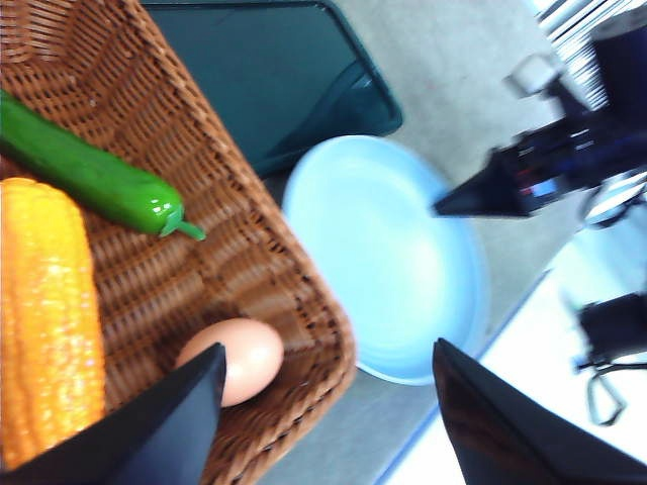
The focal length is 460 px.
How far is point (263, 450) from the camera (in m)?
0.218
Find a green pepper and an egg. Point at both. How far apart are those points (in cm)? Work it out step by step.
Green pepper: pixel (100, 181), depth: about 24.2 cm
Egg: pixel (244, 355), depth: about 23.7 cm
Gap in the image plane: about 11.8 cm
Depth gap = 24.2 - 23.7 = 0.5 cm
Total distance = sqrt(gap in the image plane^2 + depth gap^2) = sqrt(11.8^2 + 0.5^2) = 11.8 cm
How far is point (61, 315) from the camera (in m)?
0.194
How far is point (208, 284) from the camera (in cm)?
28.2
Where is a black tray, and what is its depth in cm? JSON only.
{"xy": [272, 71], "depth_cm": 39.9}
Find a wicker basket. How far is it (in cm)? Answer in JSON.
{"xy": [254, 244], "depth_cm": 27.0}
